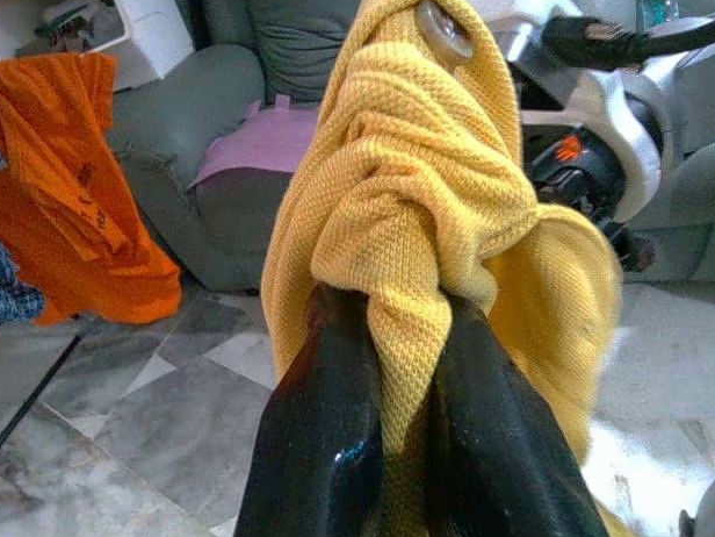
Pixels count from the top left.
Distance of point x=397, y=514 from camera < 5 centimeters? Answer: no
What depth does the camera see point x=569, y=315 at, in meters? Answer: Maybe 0.107 meters.
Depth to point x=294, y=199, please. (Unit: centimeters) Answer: I'd estimate 10.1 centimeters.
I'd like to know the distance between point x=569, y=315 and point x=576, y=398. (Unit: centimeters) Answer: My estimate is 2.3 centimeters.
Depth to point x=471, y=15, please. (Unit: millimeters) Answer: The depth is 86 millimeters.
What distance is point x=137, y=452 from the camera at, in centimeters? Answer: Depth: 100.5 centimeters.
